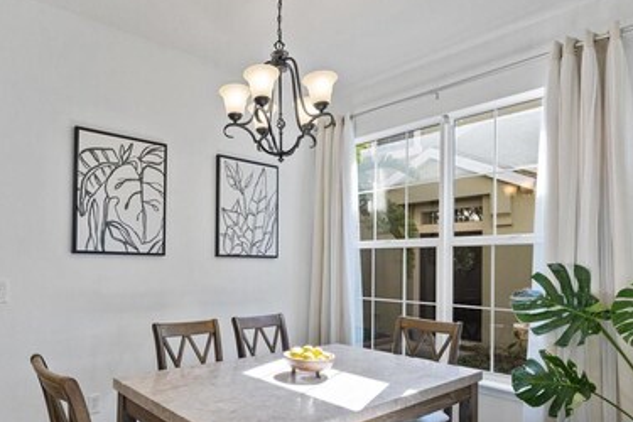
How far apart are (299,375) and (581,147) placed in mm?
1906

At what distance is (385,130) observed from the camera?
3765 millimetres

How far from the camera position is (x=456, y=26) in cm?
311

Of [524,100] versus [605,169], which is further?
[524,100]

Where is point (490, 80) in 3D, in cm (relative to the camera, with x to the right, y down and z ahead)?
(105, -80, 325)

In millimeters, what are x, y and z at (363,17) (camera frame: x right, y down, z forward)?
(242, -1111, 2934)

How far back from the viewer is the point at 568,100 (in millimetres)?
2800

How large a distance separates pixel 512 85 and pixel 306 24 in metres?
1.30

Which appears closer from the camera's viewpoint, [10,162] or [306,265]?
[10,162]

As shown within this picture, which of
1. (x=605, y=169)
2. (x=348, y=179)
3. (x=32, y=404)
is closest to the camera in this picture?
(x=32, y=404)

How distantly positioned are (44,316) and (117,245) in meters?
0.58

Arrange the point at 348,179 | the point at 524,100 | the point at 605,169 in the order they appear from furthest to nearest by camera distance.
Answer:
the point at 348,179
the point at 524,100
the point at 605,169

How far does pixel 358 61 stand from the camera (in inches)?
138

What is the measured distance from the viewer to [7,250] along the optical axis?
7.36 ft

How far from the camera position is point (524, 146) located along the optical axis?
10.4 ft

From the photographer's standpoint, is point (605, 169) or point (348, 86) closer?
point (605, 169)

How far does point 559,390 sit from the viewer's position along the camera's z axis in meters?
2.36

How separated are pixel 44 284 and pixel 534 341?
277 centimetres

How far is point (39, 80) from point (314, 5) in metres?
1.58

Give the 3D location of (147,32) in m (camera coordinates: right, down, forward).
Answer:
(-1.07, -1.10, 2.90)

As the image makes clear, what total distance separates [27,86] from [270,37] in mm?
1493

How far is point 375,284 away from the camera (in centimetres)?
380

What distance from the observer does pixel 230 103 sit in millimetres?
2151
